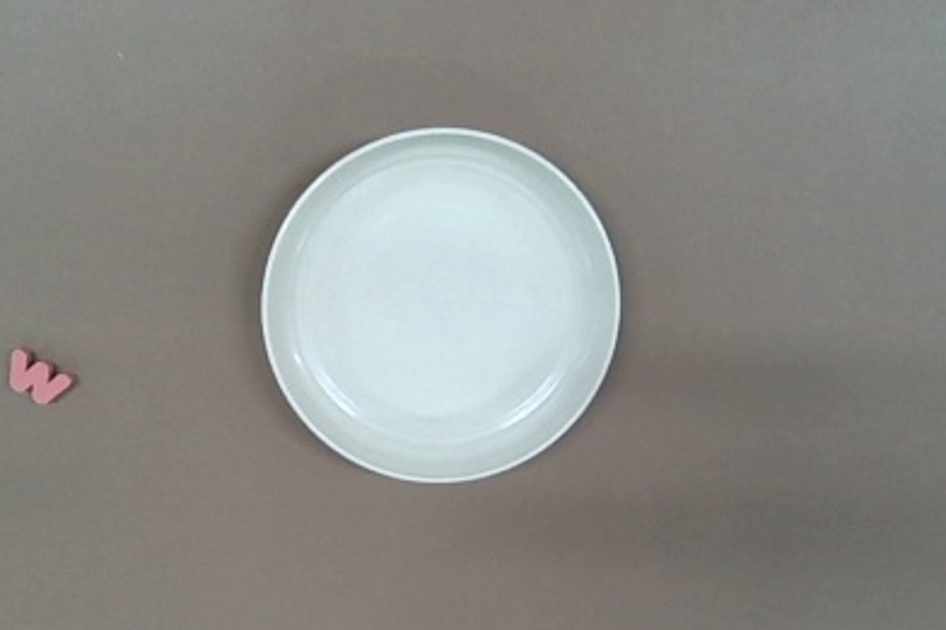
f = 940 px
(1) Does a 31cm opening suffice to grasp the beige plate across its width?
Solution: yes
(2) Quick one: depth of the beige plate?
Solution: 53.7cm
